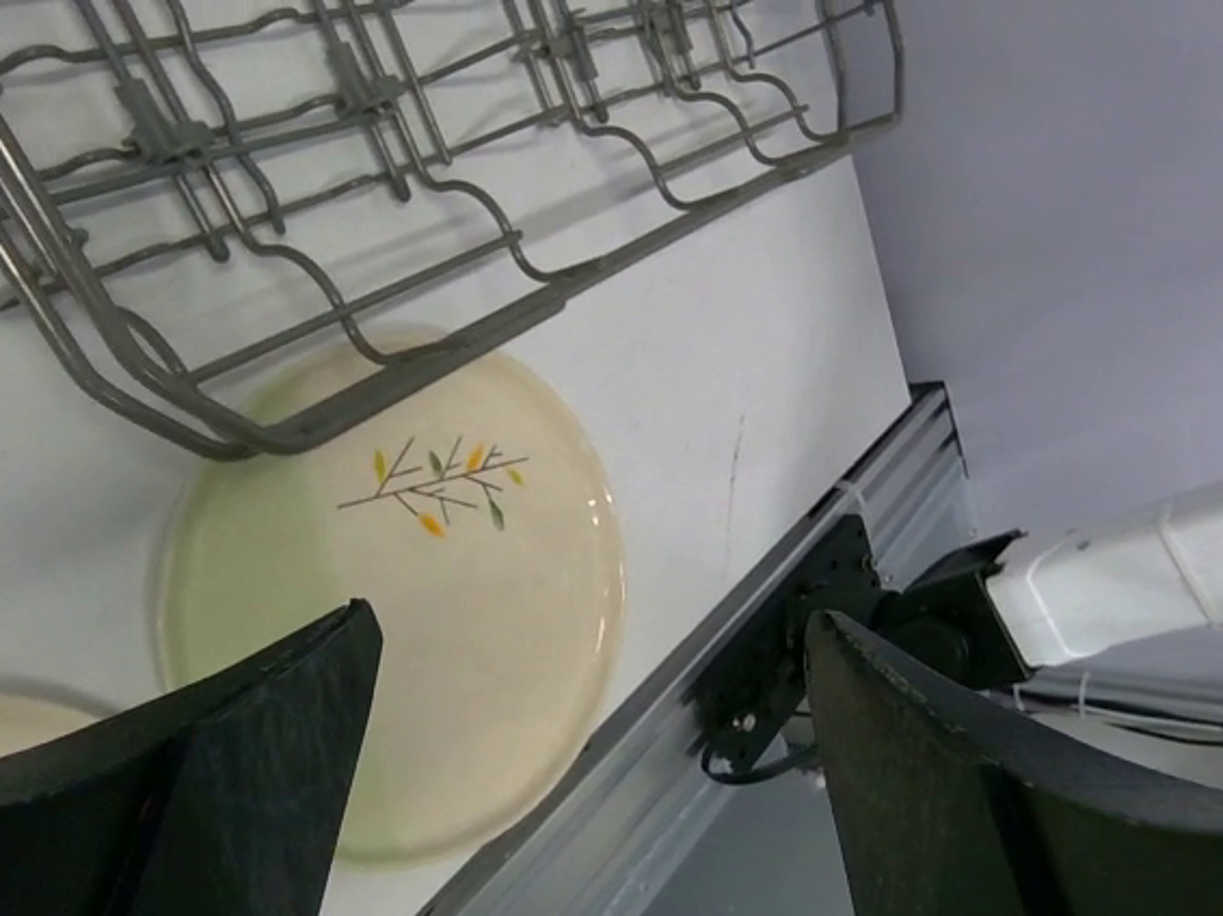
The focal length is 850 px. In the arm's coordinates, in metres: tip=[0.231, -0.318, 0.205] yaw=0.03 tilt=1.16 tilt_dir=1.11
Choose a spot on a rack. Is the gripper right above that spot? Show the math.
Rack: pixel (690, 55)
Where the gripper would land: (189, 597)
Gap right in the picture ≈ 0.237 m
Gap up in the picture ≈ 0.292 m
Picture right, in the arm's axes = (cos(yaw), sin(yaw)) = (cos(0.03), sin(0.03)) = (1.000, 0.030)
Picture up, in the arm's axes = (-sin(yaw), cos(yaw)) = (-0.030, 1.000)
Move = gap right × picture right + gap up × picture up = 0.237 × (1.000, 0.030) + 0.292 × (-0.030, 1.000) = (0.228, 0.299) m
Target = tip + move = (0.231, -0.318) + (0.228, 0.299) = (0.459, -0.019) m
Distance to move = √(0.228² + 0.299²) = 0.376 m
Lined up (within 0.02 m)? 0.376 ≥ 0.02, so no
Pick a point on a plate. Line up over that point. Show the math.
Plate: pixel (459, 508)
Where the gripper would land: (189, 597)
Gap right in the picture ≈ 0.105 m
Gap up in the picture ≈ 0.037 m
Picture right, in the arm's axes = (cos(yaw), sin(yaw)) = (cos(0.03), sin(0.03)) = (1.000, 0.030)
Picture up, in the arm's axes = (-sin(yaw), cos(yaw)) = (-0.030, 1.000)
Move = gap right × picture right + gap up × picture up = 0.105 × (1.000, 0.030) + 0.037 × (-0.030, 1.000) = (0.104, 0.040) m
Target = tip + move = (0.231, -0.318) + (0.104, 0.040) = (0.335, -0.278) m
Distance to move = √(0.104² + 0.040²) = 0.111 m
Lined up before moving (within 0.02 m)? 0.111 ≥ 0.02, so no
